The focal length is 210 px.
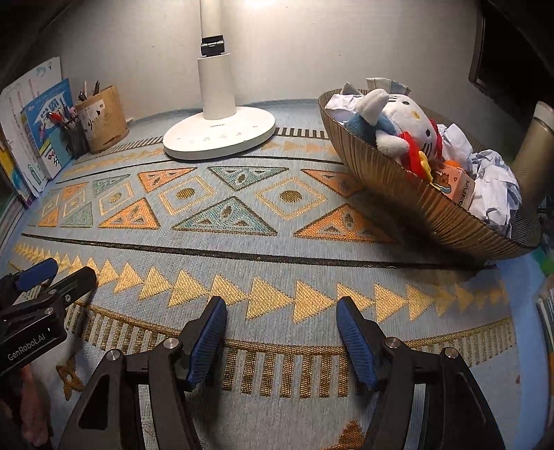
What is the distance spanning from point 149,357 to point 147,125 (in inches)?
17.11

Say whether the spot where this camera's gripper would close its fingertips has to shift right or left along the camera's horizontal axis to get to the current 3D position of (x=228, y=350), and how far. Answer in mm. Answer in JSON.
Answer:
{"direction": "left", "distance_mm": 30}

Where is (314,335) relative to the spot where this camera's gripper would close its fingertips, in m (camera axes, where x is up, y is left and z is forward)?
(-0.016, -0.019, -0.015)

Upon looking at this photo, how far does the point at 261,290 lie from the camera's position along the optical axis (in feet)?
0.431

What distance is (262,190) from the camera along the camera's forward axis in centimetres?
18.7

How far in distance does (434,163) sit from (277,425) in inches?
7.86

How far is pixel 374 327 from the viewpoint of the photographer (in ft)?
0.283

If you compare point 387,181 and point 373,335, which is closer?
point 373,335

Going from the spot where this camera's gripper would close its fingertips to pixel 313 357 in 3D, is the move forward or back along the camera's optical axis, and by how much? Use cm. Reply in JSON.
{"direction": "back", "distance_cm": 2.3}

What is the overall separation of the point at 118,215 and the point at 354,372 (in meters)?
0.242

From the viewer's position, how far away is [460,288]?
128mm

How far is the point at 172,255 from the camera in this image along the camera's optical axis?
0.476 feet

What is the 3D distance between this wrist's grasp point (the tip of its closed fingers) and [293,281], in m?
0.016

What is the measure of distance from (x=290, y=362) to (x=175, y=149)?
24.2cm

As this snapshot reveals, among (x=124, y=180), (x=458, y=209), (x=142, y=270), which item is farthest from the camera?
(x=124, y=180)

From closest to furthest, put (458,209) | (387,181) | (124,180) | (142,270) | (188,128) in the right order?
(458,209), (387,181), (142,270), (124,180), (188,128)

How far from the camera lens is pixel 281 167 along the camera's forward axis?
0.688 ft

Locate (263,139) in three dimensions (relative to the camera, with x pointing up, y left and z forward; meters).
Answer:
(0.127, 0.020, 0.232)

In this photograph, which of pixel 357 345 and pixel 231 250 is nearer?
pixel 357 345

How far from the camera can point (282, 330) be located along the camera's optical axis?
11.6 centimetres

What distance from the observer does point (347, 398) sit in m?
0.091

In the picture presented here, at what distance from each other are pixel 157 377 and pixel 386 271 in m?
0.149

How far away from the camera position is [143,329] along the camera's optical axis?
0.362 feet

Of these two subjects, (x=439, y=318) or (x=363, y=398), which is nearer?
(x=363, y=398)

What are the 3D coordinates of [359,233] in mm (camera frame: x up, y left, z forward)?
(9, -62, 159)

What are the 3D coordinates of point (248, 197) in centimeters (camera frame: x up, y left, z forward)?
(4.2, 2.7, 18.1)

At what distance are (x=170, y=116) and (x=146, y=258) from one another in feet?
1.090
